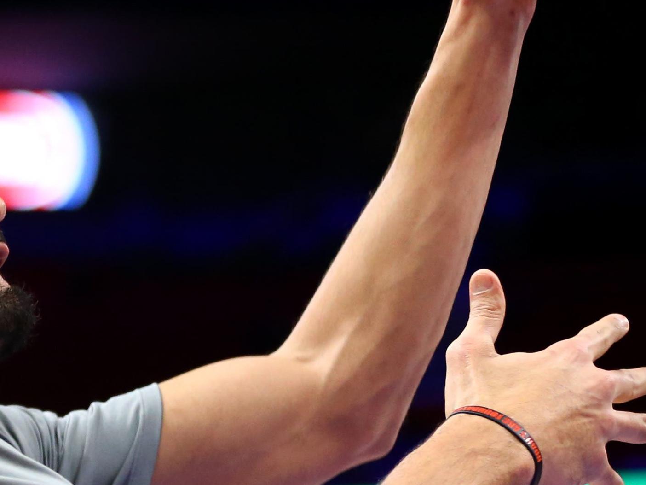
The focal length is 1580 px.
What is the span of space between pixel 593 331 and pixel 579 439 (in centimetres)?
18

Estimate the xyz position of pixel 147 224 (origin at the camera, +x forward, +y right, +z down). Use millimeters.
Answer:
(14513, -1614, -161)

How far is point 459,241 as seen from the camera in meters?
2.13

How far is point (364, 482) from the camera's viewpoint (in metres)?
12.1

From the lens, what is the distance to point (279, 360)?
2133 mm

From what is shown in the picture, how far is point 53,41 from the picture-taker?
42.0ft

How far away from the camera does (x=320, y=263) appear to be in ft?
47.6

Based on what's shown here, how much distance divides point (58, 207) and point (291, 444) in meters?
11.5

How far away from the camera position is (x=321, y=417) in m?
2.12

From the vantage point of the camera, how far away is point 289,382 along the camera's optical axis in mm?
2115

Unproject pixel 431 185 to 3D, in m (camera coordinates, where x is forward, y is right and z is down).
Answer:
(2.12, 0.14, -0.08)

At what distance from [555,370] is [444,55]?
0.62 m

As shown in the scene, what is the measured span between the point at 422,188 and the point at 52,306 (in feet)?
41.4

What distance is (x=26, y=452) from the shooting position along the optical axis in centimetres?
190

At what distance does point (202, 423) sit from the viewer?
204cm

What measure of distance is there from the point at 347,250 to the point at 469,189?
0.19 meters

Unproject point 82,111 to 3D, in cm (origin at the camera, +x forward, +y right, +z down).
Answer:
(1367, -209, -114)
